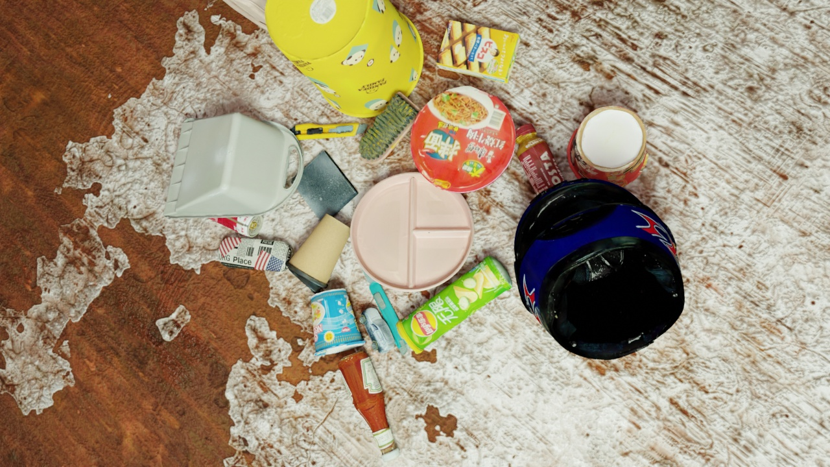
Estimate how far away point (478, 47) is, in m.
1.10
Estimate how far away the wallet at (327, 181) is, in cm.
118.8
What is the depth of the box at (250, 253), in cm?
120.9
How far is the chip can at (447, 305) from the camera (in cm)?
107.6
